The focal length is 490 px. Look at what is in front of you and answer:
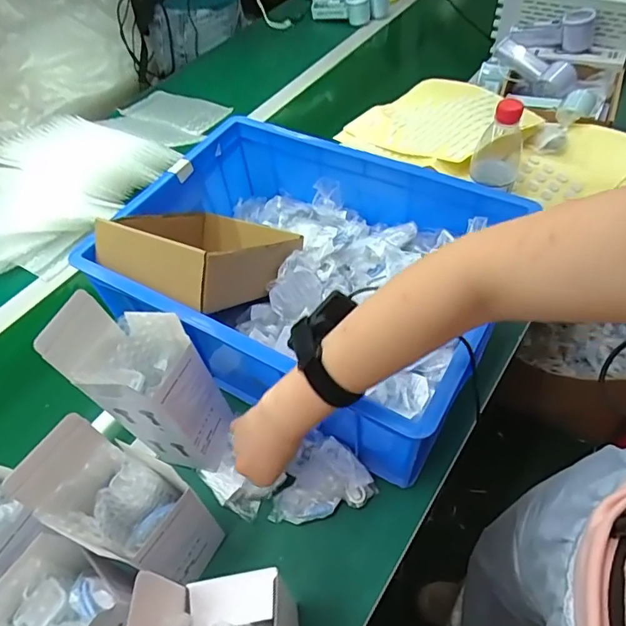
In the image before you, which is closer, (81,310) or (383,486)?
(81,310)

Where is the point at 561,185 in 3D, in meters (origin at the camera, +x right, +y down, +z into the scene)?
(0.381, -0.195, 0.753)

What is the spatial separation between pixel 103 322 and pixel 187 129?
656 millimetres

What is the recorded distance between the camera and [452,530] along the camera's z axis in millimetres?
1245

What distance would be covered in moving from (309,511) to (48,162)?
2.369 ft

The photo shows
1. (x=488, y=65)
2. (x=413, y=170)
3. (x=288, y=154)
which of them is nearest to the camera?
(x=413, y=170)

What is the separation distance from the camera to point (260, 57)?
1.35 m

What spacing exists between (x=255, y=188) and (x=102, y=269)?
1.095 feet

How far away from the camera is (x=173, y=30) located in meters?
1.20

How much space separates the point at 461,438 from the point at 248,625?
0.32 meters

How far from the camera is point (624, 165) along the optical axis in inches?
29.38

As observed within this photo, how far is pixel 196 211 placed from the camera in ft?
2.40

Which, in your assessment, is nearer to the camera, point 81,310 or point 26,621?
point 26,621

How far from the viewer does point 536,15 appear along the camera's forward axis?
3.186 ft

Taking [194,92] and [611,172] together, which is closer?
[611,172]

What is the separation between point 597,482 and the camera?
1.458 feet

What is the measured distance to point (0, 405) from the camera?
86.9cm

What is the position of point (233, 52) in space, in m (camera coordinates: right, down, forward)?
(-0.217, -0.716, 1.348)

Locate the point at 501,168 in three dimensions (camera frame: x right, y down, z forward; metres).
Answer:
(0.261, -0.200, 0.679)

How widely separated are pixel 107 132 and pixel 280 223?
38.3 centimetres

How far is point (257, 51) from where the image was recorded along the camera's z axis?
4.339 ft

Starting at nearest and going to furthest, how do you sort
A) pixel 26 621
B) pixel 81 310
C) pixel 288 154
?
pixel 26 621 < pixel 81 310 < pixel 288 154

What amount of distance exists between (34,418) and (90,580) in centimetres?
61.5
